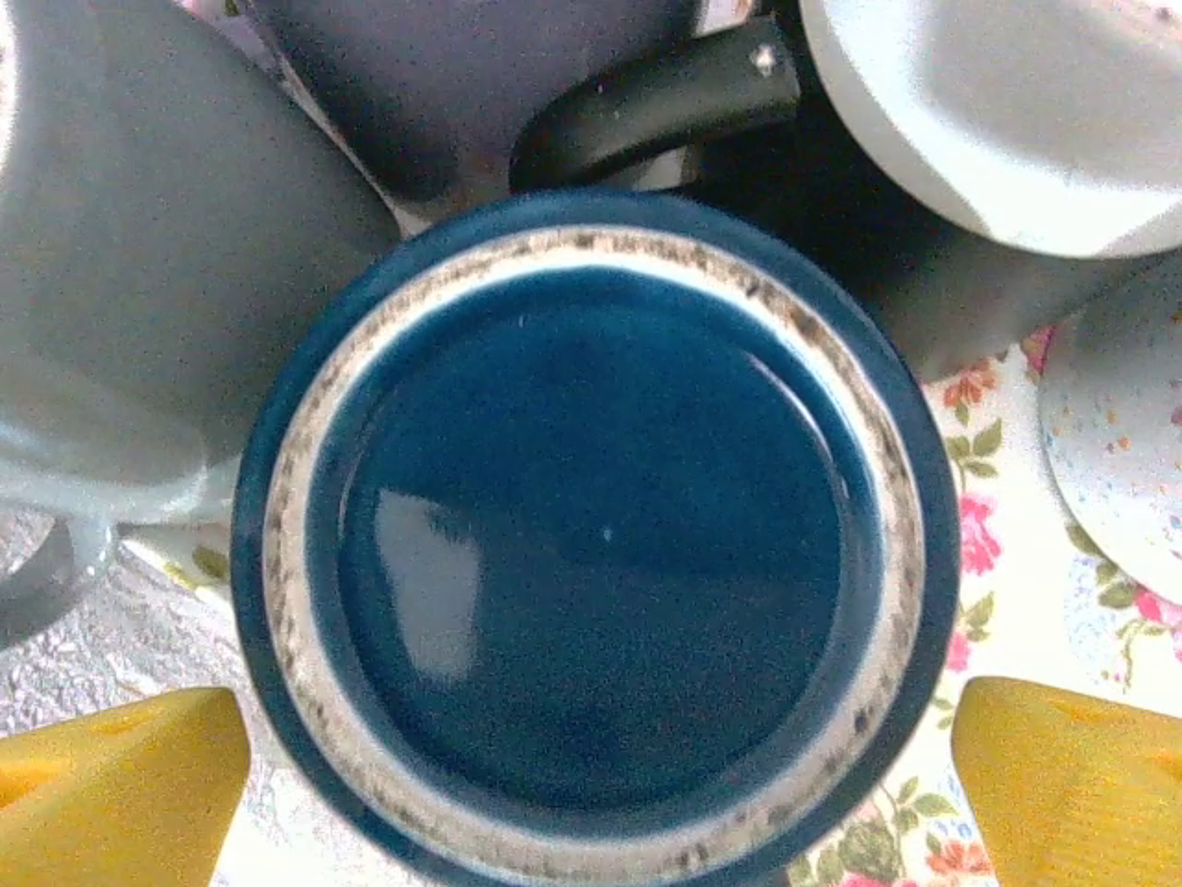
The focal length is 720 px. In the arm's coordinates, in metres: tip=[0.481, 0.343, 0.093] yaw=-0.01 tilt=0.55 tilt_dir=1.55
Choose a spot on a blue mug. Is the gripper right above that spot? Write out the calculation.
Blue mug: at (597, 540)
Going straight down, the gripper lands at: (601, 717)
Error right in the picture ≈ 0.000 m
Error up in the picture ≈ 0.023 m
Picture right, in the arm's axes = (cos(yaw), sin(yaw)) = (cos(-0.01), sin(-0.01)) = (1.000, -0.010)
Picture up, in the arm's axes = (-sin(yaw), cos(yaw)) = (0.010, 1.000)
Move = error right × picture right + error up × picture up = 0.000 × (1.000, -0.010) + 0.023 × (0.010, 1.000) = (0.000, 0.023) m
New position = tip + move = (0.481, 0.343) + (0.000, 0.023) = (0.481, 0.366) m
Distance to move = √(0.000² + 0.023²) = 0.023 m
Lined up (within 0.02 m)? 0.023 ≥ 0.02, so no
